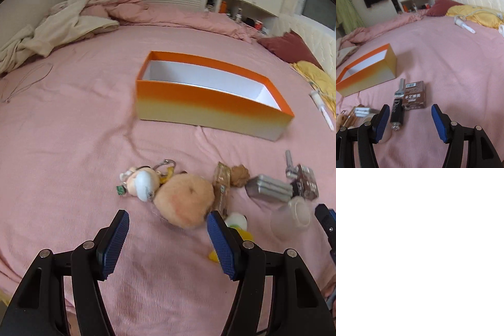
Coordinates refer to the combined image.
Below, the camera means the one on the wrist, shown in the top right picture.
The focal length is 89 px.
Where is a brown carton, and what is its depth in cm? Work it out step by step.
Position in the image: (415, 97)
Edge pixels: (403, 96), (425, 94)
Apparent span = sqrt((425 - 403)**2 + (96 - 94)**2) = 22 px
Physical span ~ 4.1 cm
Depth = focal length * physical span / apparent span = 89 * 4.1 / 22 = 16.6 cm
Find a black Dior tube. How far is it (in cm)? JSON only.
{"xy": [396, 113], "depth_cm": 14.9}
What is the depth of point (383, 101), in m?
0.20
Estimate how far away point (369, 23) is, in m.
1.22
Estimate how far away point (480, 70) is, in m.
0.16
